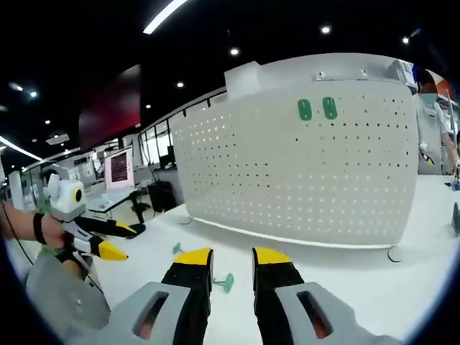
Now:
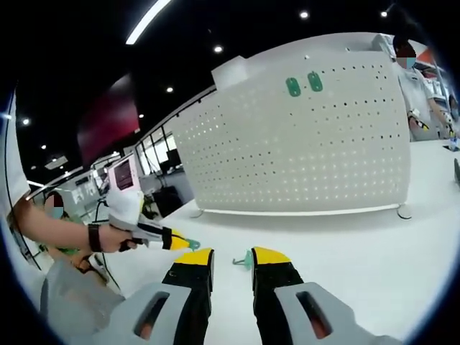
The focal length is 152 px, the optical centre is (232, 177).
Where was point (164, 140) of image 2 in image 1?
[167, 134]
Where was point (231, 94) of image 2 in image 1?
[238, 106]
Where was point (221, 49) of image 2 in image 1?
[237, 52]
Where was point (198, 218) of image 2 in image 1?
[186, 226]
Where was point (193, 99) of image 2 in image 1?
[202, 97]
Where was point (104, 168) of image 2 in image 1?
[104, 152]
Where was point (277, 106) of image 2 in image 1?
[284, 128]
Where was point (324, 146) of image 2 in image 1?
[327, 178]
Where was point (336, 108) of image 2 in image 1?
[347, 141]
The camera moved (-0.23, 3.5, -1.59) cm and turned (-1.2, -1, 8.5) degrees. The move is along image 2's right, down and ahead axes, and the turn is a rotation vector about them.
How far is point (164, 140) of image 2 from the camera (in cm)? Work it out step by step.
In image 1: (167, 134)
Lens distortion: too large to triangulate
Estimated depth ≈ 505.4 cm
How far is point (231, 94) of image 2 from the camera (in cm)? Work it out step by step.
In image 1: (238, 106)
Lens distortion: too large to triangulate
Estimated depth ≈ 35.5 cm
